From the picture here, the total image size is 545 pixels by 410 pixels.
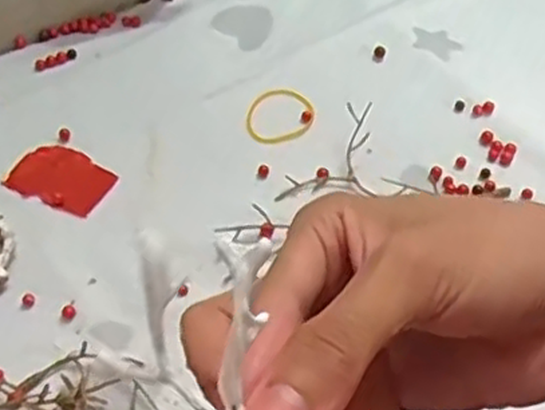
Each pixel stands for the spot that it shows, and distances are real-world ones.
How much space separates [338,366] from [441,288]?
0.116ft

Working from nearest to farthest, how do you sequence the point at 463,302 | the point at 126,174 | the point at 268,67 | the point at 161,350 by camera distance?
the point at 463,302 → the point at 161,350 → the point at 126,174 → the point at 268,67

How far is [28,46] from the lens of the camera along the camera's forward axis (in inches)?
22.75

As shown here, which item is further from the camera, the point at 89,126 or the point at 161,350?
the point at 89,126

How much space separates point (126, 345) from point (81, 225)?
0.285 ft

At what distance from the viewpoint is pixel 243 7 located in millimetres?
589

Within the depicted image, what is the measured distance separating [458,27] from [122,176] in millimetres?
285

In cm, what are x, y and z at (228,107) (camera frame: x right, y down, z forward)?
(-3.0, -6.6, 52.2)

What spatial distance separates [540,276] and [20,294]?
0.998 feet

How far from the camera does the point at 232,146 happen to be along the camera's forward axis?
49.8 centimetres

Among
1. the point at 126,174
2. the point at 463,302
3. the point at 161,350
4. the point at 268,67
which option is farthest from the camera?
the point at 268,67

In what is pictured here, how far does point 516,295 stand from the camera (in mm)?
202

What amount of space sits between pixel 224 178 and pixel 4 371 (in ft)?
0.56

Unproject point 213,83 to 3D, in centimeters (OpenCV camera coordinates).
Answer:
(-4.1, -8.4, 53.4)

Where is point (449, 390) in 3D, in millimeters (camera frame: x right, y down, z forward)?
(54, 57, 235)

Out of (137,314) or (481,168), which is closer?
(137,314)

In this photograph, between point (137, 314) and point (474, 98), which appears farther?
point (474, 98)

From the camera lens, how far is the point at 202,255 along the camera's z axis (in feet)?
1.45

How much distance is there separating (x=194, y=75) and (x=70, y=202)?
0.13 meters

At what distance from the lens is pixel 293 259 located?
219mm

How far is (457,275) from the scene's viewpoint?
198mm

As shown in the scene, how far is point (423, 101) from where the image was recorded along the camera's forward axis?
53.0cm

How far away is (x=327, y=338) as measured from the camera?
0.19m
